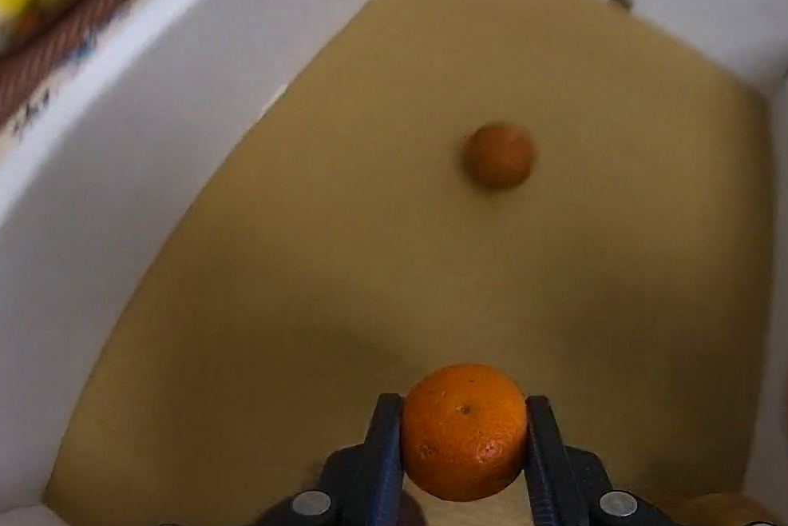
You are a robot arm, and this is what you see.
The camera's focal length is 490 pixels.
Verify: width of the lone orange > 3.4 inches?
Nope.
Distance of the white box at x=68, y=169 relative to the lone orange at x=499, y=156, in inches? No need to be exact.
7 inches.
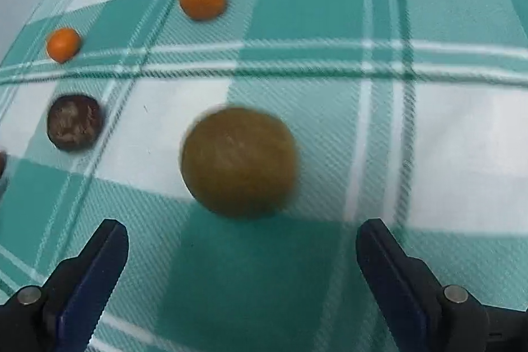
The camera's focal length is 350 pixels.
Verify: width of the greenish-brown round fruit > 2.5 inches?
Nope.
